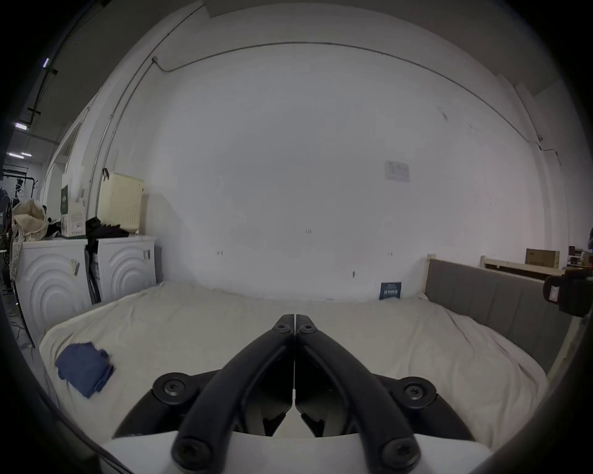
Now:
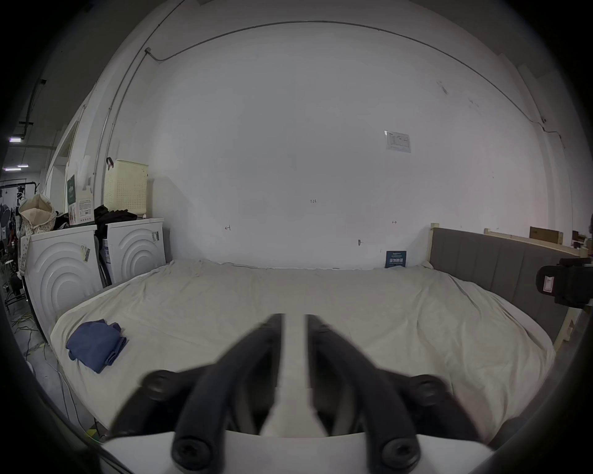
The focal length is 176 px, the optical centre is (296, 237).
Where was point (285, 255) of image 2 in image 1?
[277, 284]
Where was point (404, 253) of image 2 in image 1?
[399, 284]
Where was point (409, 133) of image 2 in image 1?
[408, 162]
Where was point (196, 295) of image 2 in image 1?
[184, 325]
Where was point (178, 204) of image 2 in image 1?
[171, 223]
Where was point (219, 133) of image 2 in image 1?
[217, 154]
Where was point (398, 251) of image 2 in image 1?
[393, 282]
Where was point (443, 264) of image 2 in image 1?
[439, 296]
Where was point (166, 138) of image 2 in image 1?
[164, 153]
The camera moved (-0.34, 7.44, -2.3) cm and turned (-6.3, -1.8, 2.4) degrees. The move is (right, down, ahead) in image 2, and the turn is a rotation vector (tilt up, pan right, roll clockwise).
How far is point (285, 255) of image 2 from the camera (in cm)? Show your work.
Match in image 1: (277, 284)
Lens distortion: small
Corrected for the turn = (277, 284) rotated by (6.3, 1.8, -2.4) degrees = (284, 264)
Shift in y = 264 − 255 = 9 px, too small to triangulate
Depth ≈ 125.2 cm
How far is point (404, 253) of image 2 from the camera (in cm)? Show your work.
Match in image 1: (399, 284)
Lens distortion: too large to triangulate
Depth ≈ 118.2 cm
